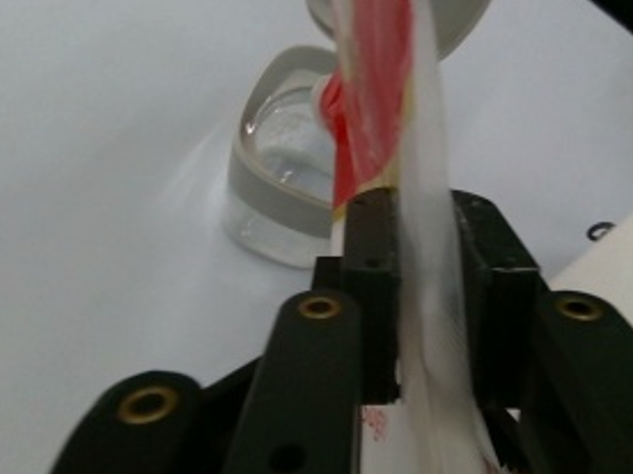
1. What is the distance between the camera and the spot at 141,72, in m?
about 0.317 m
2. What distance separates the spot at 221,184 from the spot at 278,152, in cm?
about 5.3 cm
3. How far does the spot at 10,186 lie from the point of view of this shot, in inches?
about 11.1 in
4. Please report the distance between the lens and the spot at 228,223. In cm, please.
about 29.1 cm
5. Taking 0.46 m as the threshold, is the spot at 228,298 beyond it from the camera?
nope
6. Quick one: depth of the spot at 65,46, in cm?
about 31.2 cm
